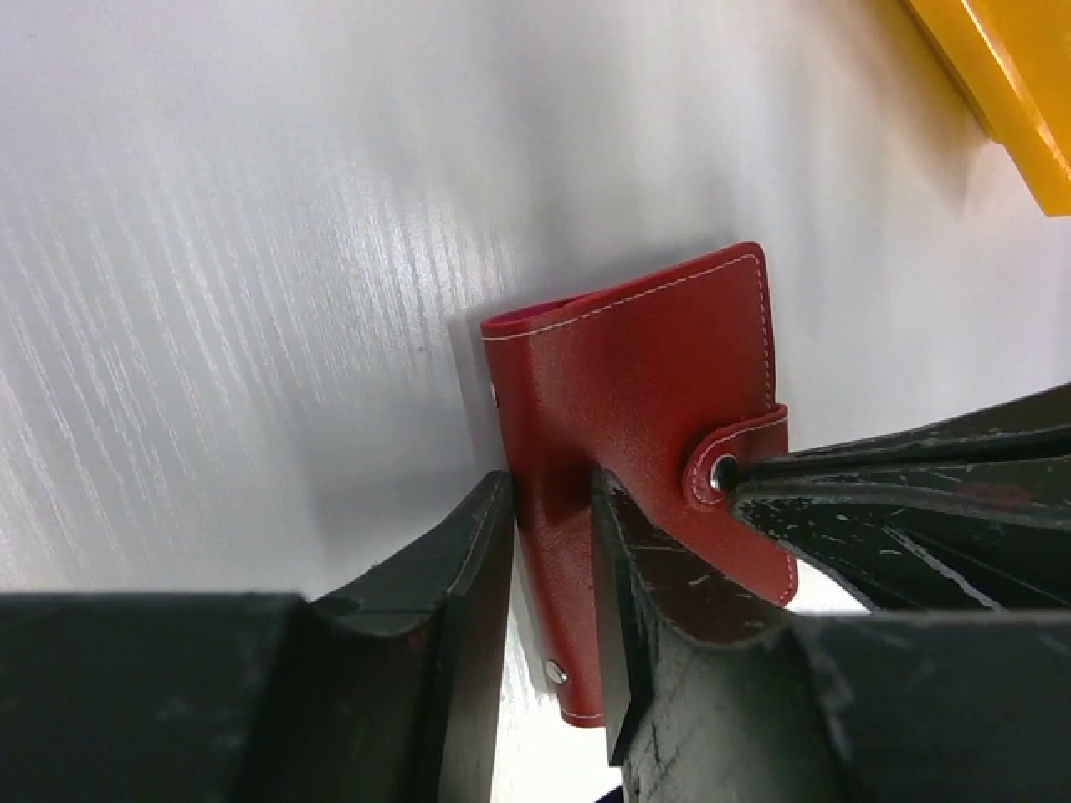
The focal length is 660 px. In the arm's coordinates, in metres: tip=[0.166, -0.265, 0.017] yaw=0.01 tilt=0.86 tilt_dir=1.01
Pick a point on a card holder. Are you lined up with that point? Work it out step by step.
Card holder: pixel (643, 420)
Where the gripper would land, going straight down: (548, 486)
Gap right in the image ≈ 0.022 m
Gap up in the image ≈ 0.014 m
Image right, in the arm's axes = (cos(yaw), sin(yaw)) = (cos(0.01), sin(0.01)) = (1.000, 0.010)
Image up, in the arm's axes = (-sin(yaw), cos(yaw)) = (-0.010, 1.000)
Move = gap right * image right + gap up * image up = 0.022 * (1.000, 0.010) + 0.014 * (-0.010, 1.000) = (0.022, 0.014) m
Goal = tip + move = (0.166, -0.265) + (0.022, 0.014) = (0.188, -0.251) m
Distance to move = sqrt(0.022^2 + 0.014^2) = 0.026 m
Lined up (within 0.02 m)? 0.026 >= 0.02, so no
